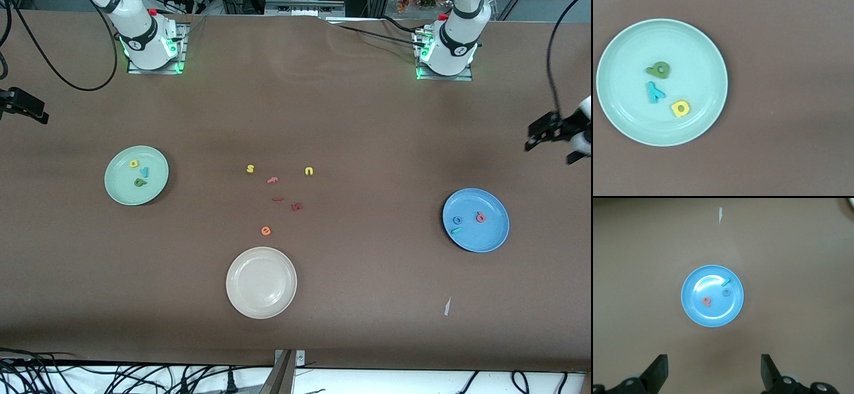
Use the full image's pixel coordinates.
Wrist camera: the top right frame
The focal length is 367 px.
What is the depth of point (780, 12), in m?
0.551
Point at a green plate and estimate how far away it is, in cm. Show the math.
Position in the image: (620, 107)
Endpoints: (596, 82), (728, 82)
Size in the image = 728 - 596 = 132 px
Real size ~ 20.1 cm
Depth = focal length * real size / size in the image = 367 * 20.1 / 132 = 55.9 cm
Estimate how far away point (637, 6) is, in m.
0.550
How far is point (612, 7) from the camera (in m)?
0.551
